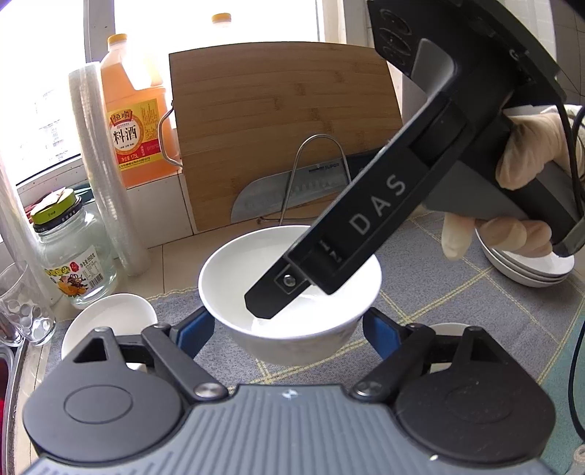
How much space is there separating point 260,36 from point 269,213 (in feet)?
1.367

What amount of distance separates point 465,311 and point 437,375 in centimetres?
25.5

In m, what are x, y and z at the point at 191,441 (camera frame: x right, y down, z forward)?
(-0.020, 0.039, 0.041)

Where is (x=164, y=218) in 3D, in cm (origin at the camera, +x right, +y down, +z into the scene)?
(-19.8, -4.0, 39.6)

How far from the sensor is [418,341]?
8.2 cm

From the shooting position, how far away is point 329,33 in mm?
468

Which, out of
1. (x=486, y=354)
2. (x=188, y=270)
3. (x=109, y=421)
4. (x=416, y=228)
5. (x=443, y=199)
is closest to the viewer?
(x=109, y=421)

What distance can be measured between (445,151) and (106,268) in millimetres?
390

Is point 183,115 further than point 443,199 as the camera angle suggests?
Yes

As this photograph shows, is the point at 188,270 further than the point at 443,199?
Yes

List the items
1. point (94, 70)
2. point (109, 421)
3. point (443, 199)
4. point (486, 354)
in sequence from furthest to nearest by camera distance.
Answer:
1. point (94, 70)
2. point (443, 199)
3. point (486, 354)
4. point (109, 421)

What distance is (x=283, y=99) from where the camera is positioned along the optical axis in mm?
334

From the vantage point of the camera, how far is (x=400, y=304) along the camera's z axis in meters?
0.279

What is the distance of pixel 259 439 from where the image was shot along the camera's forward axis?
44 mm

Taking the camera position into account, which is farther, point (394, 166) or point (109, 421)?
point (394, 166)

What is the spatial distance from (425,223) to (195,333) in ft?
1.332

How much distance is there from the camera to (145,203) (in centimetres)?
37.0

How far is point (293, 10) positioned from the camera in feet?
1.455

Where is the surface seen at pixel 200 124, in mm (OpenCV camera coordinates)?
(-113, -150, 306)

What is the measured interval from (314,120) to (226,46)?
0.166 metres

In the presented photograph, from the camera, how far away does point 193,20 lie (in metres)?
0.318

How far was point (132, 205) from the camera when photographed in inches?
14.23

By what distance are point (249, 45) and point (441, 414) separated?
41.7cm
